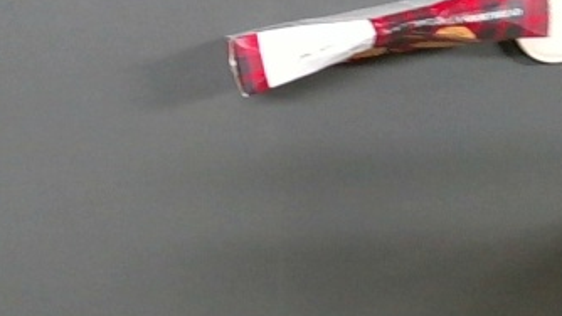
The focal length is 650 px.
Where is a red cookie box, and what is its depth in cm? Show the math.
Pixel: (386, 36)
Endpoints: (229, 67), (549, 4)
Size in the image = sqrt((549 - 229)^2 + (67 - 4)^2) = 326 px
Actual size ≈ 21.1 cm
Distance = focal length * actual size / size in the image = 650 * 21.1 / 326 = 42.1 cm
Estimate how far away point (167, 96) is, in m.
0.545
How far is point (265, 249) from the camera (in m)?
0.578
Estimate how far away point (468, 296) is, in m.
0.584
